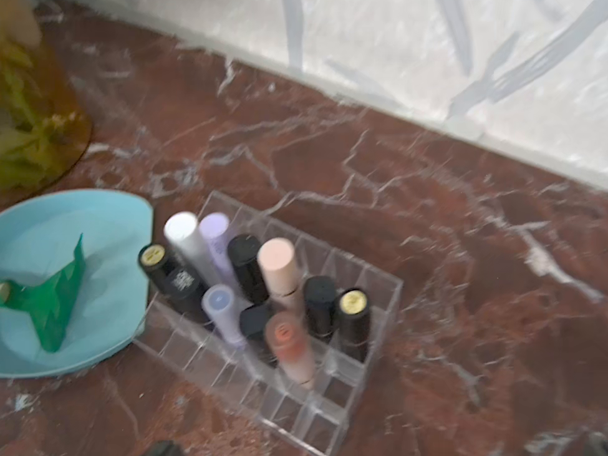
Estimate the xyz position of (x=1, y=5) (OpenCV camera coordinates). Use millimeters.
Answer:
(-219, -156, 358)

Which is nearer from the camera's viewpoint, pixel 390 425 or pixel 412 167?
pixel 390 425

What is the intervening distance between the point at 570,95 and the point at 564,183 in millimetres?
78

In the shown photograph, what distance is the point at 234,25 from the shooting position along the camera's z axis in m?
0.538

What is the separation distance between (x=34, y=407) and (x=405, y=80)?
413 millimetres

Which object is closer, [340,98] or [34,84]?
[34,84]

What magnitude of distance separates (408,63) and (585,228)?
0.780ft

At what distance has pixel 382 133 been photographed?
1.405 ft

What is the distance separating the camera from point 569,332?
0.295m

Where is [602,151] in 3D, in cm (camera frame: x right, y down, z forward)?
(30.2, -7.2, 37.7)

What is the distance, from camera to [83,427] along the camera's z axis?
30.9 centimetres

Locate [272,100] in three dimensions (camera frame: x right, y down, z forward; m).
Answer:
(-0.030, -0.130, 0.471)

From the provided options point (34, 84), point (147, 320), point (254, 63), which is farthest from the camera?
point (254, 63)

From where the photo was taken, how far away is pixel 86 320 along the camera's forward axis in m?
0.350

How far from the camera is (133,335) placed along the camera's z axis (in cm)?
32.9

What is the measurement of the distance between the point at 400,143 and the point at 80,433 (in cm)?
33.4

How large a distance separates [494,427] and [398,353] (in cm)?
8.0

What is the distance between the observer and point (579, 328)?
0.968ft

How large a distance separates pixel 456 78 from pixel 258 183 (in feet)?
0.742

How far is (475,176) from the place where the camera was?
0.384 meters

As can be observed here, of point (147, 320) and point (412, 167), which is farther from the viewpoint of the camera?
point (412, 167)

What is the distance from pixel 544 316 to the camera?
304 mm

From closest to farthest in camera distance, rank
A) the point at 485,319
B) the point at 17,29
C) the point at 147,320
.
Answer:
the point at 485,319 → the point at 147,320 → the point at 17,29
